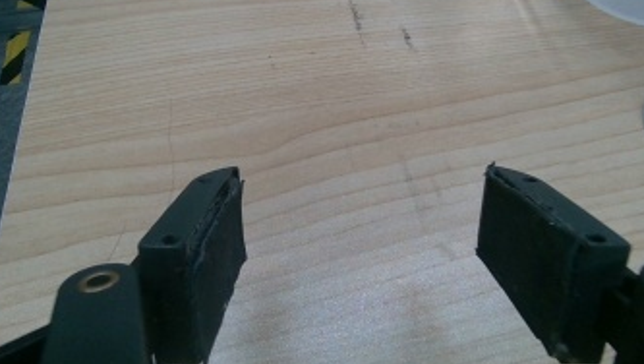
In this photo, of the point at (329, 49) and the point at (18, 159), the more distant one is the point at (329, 49).
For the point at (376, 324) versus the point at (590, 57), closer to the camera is the point at (376, 324).
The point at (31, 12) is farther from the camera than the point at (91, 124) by 0.87 metres.
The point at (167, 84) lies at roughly 0.18 metres from the camera.
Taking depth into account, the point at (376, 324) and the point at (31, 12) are 1.26 metres apart.
